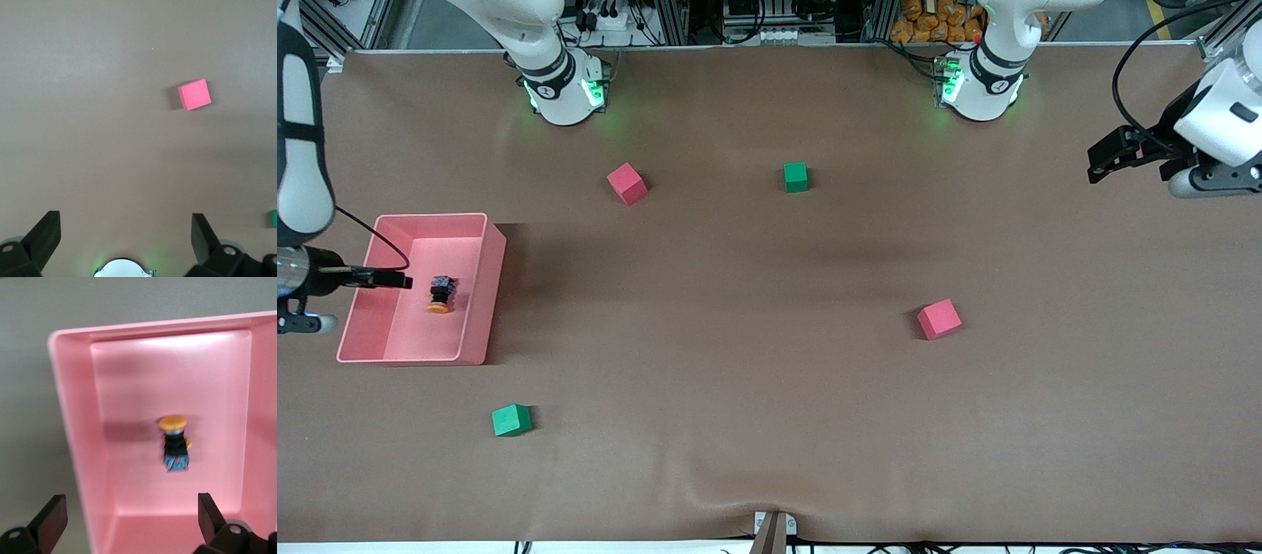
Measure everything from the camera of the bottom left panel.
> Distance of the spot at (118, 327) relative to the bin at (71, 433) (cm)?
Somewhere around 12.7 centimeters.
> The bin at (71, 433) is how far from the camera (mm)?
Depth: 259 millimeters.
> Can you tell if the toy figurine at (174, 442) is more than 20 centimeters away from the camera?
Yes
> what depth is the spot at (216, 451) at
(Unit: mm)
Estimated at 352 millimeters.
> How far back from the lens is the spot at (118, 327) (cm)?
It's roughly 23.3 centimeters from the lens.
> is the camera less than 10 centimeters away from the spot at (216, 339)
No
